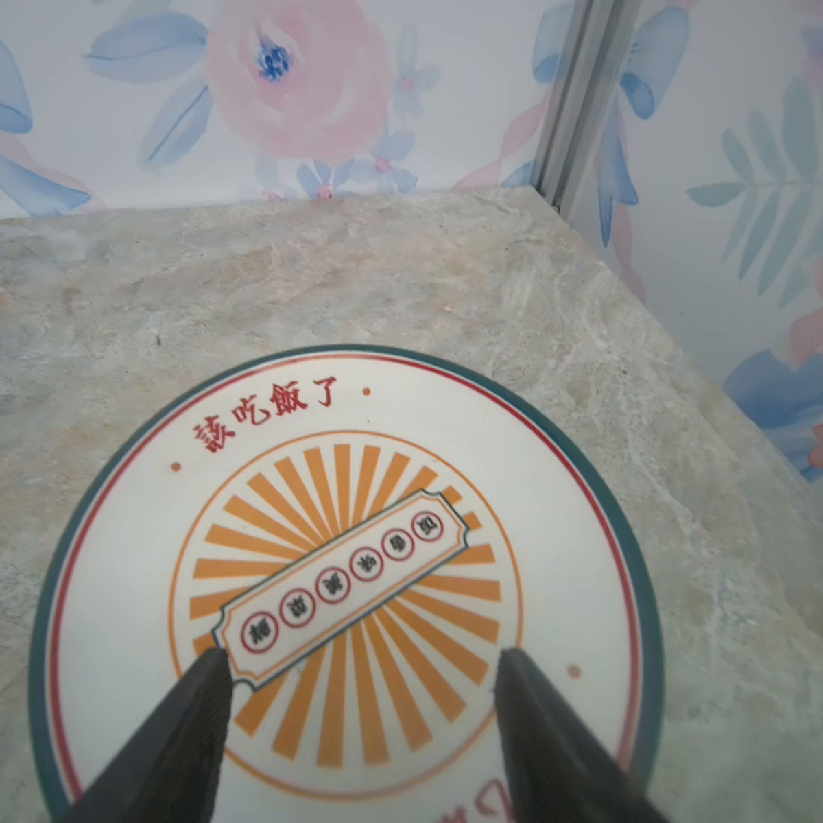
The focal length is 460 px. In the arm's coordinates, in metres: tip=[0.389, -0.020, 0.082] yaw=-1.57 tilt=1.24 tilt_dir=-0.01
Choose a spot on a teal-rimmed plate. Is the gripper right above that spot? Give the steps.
Teal-rimmed plate: at (308, 427)
Going straight down, the gripper lands at: (354, 726)
Error right in the picture: about -0.020 m
Error up in the picture: about 0.098 m
Picture right, in the arm's axes = (cos(yaw), sin(yaw)) = (cos(-1.57), sin(-1.57)) = (0.001, -1.000)
Picture up, in the arm's axes = (-sin(yaw), cos(yaw)) = (1.000, 0.001)
Move = error right * picture right + error up * picture up = -0.020 * (0.001, -1.000) + 0.098 * (1.000, 0.001) = (0.098, 0.020) m
New position = tip + move = (0.389, -0.020) + (0.098, 0.020) = (0.487, 0.000) m
Distance to move = sqrt(0.098^2 + 0.020^2) = 0.100 m
Lined up (within 0.02 m)? 0.100 >= 0.02, so no
